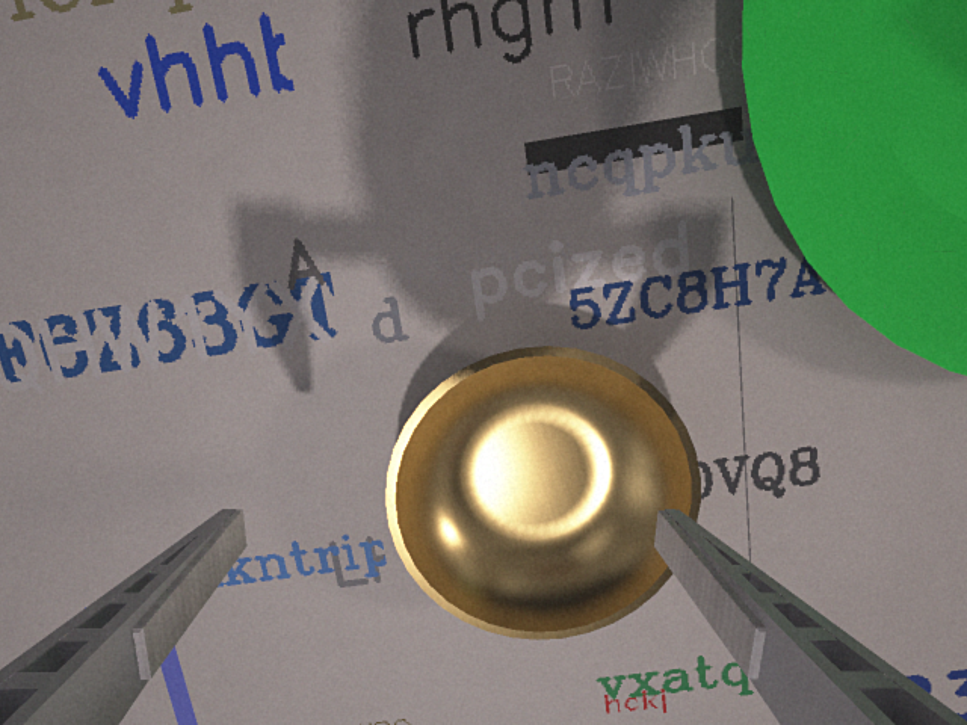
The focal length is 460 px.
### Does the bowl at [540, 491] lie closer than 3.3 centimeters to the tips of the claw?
no

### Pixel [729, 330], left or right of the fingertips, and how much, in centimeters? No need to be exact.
right by 10 centimeters

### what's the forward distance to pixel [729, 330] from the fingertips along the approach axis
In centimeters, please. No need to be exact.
about 6 centimeters

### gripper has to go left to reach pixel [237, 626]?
yes

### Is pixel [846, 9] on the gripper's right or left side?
right

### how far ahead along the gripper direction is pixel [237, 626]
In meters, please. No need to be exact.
about 0.06 meters

